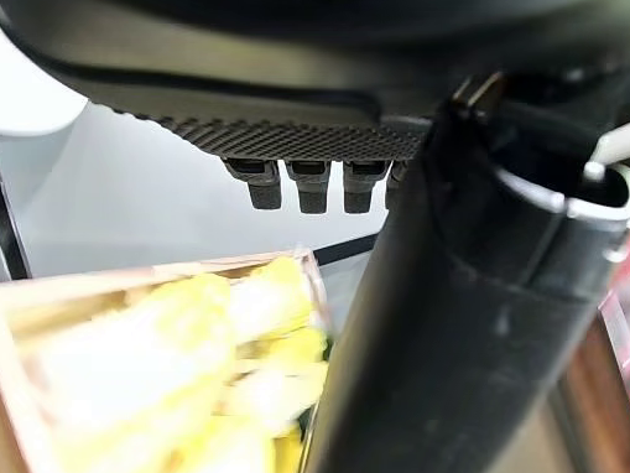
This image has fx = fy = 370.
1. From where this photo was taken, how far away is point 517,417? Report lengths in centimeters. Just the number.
6.1
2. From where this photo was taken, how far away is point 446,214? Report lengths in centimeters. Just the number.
5.2
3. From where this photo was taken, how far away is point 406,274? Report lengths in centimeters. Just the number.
5.8
